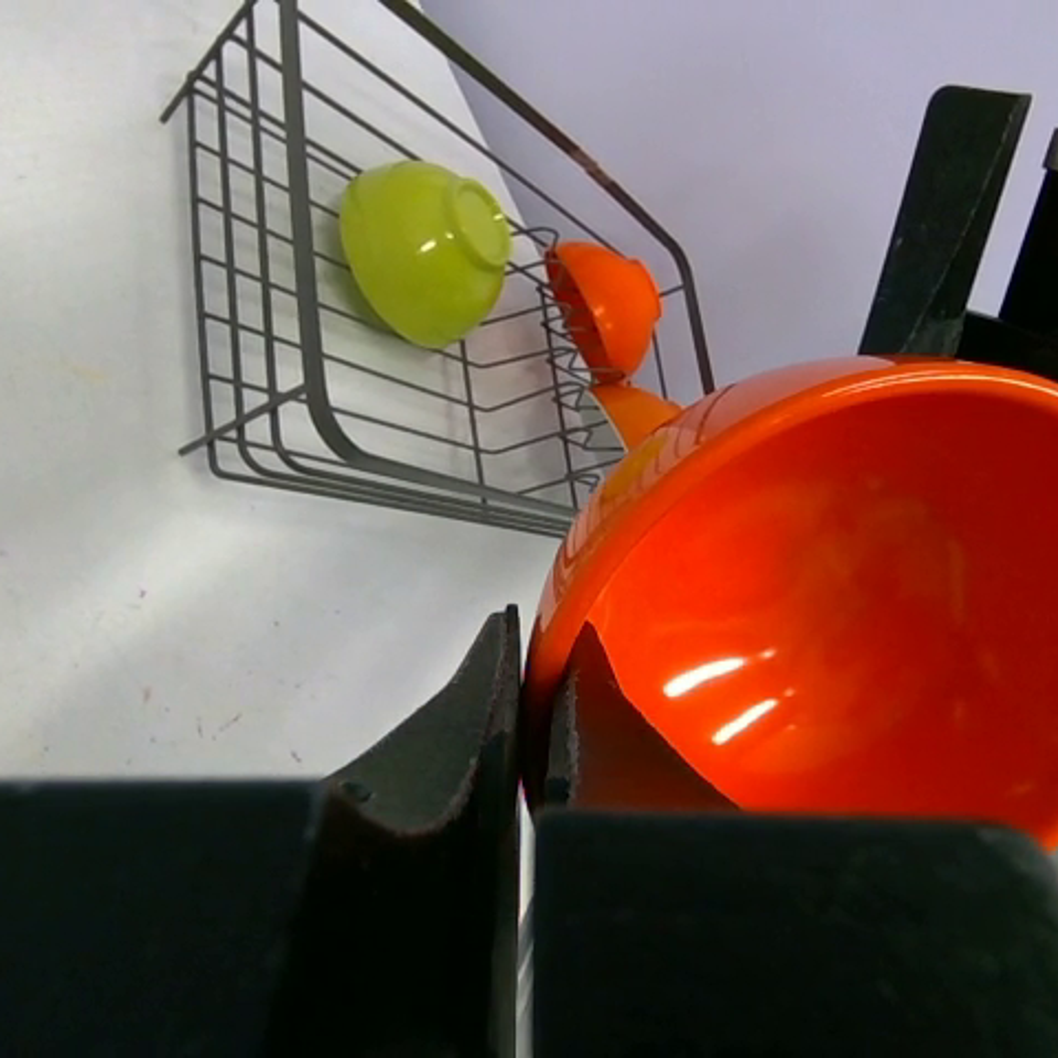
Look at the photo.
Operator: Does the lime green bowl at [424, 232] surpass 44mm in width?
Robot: Yep
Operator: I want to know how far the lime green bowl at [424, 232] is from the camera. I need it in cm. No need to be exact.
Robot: The lime green bowl at [424, 232] sits about 47cm away.
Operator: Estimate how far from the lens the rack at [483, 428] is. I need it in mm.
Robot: Roughly 590mm from the viewpoint.
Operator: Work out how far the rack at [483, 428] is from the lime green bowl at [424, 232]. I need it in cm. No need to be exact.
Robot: The distance is about 15cm.
